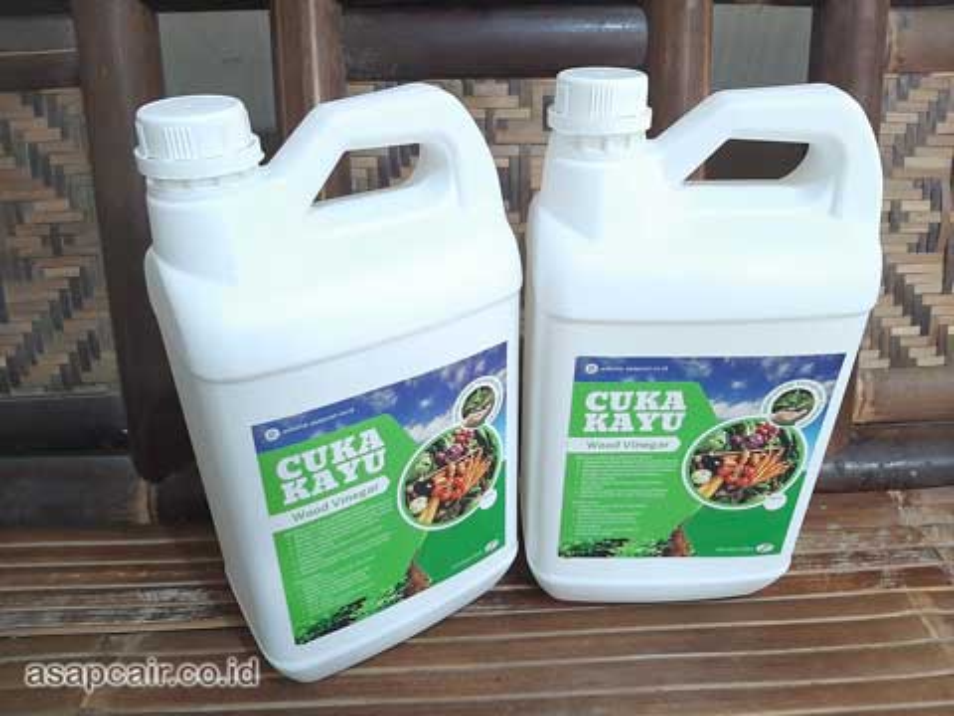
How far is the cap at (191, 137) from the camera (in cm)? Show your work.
Opposite edges: (134, 148), (259, 140)
True size ~ 5.3 cm
Apparent size = sqrt((259 - 134)**2 + (148 - 140)**2) = 125 px
Focal length ~ 740 px
Distance from the camera = focal length * true size / apparent size = 740 * 5.3 / 125 = 31.4 cm
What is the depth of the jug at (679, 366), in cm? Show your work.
Opposite edges: (715, 92), (695, 601)
True size ~ 30.4 cm
Apparent size = sqrt((715 - 695)**2 + (601 - 92)**2) = 509 px
Distance from the camera = focal length * true size / apparent size = 740 * 30.4 / 509 = 44.2 cm
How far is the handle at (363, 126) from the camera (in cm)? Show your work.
Opposite edges: (262, 166), (490, 154)
True size ~ 11.3 cm
Apparent size = sqrt((490 - 262)**2 + (166 - 154)**2) = 228 px
Distance from the camera = focal length * true size / apparent size = 740 * 11.3 / 228 = 36.7 cm
